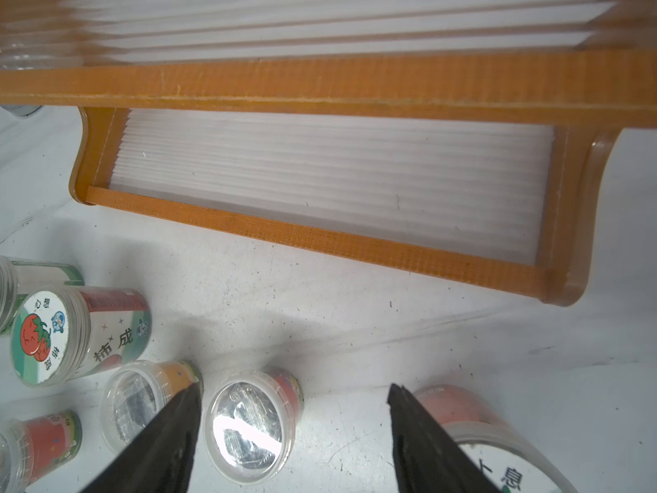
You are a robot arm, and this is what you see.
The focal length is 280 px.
Out of the point at (76, 399) and the seed container near (252, 426), closest to the camera is the seed container near (252, 426).
The estimated depth of the point at (224, 419) from the camera is 20.3cm.
The estimated depth of the point at (253, 212) from the camera is 28.3cm.
distance from the point at (253, 212) to the seed container near (252, 426) is roughly 18.1cm
By my estimate, the point at (148, 239) is 30.6cm from the camera.
From the lens, the point at (289, 103) is about 12.4cm away.
The point at (211, 236) sits 28.9cm from the camera.
By my estimate, the point at (99, 210) is 32.9cm from the camera.
